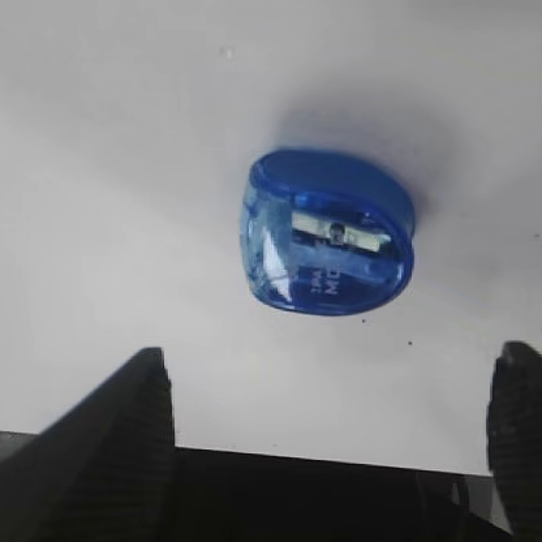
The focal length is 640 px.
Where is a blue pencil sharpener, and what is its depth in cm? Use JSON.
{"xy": [326, 218], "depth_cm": 13.8}
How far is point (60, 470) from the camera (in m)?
0.08
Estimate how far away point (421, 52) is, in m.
0.13
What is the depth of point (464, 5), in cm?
12.5
